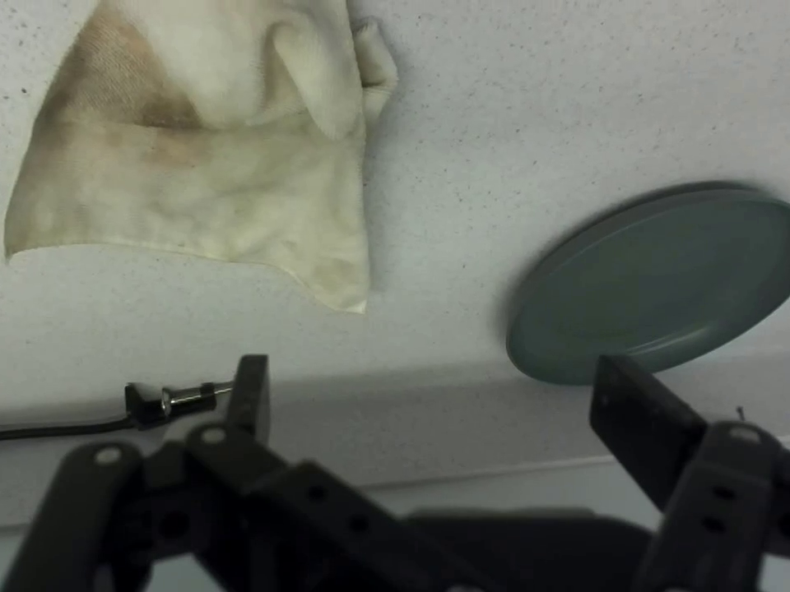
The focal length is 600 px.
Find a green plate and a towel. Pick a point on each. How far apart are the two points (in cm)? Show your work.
Green plate: pixel (676, 272), depth ~ 51.5 cm
Towel: pixel (216, 95), depth ~ 35.5 cm
Difference in the image plane ~ 38.0 cm
Depth difference = 51.5 - 35.5 = 16.0 cm
Total distance = sqrt(difference in the image plane**2 + depth difference**2) = sqrt(38.0**2 + 16.0**2) = 41.2 cm
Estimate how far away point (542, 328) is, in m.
0.56
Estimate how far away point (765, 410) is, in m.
0.63
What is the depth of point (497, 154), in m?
0.42
